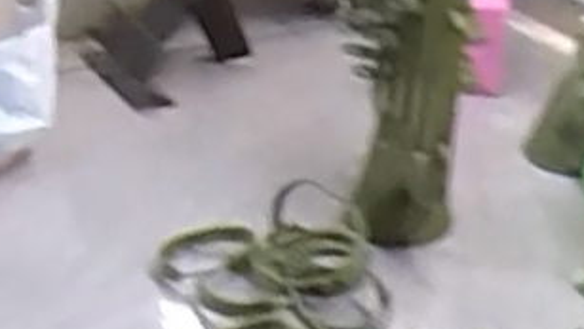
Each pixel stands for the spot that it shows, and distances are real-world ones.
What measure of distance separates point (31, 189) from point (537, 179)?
0.408m

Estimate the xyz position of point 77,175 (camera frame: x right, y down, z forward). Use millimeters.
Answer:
(-172, 9, 906)

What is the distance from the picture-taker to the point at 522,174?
0.937 metres

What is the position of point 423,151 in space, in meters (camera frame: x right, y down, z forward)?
(0.086, -0.009, 0.746)

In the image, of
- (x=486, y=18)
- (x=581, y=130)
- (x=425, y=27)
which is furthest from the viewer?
(x=486, y=18)

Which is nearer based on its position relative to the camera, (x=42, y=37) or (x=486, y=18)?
(x=42, y=37)

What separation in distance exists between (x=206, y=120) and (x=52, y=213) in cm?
20.1

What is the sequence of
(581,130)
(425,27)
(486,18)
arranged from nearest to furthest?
(425,27) → (581,130) → (486,18)

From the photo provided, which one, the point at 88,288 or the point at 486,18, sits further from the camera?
the point at 486,18

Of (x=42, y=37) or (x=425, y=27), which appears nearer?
(x=425, y=27)

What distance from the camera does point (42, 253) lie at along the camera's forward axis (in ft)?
2.620

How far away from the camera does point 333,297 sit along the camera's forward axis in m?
0.719

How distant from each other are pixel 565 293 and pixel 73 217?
357mm

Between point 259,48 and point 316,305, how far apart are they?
0.459 meters

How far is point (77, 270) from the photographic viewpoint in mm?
775

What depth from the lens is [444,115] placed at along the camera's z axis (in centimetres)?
72.4

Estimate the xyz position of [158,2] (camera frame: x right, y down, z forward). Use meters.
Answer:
(-0.123, -0.149, 1.047)

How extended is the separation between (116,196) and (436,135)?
27.5 centimetres

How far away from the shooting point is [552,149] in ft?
2.916

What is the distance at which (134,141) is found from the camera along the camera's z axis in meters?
0.960

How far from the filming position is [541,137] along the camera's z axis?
898mm

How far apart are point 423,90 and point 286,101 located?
29.7cm

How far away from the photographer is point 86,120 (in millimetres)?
983
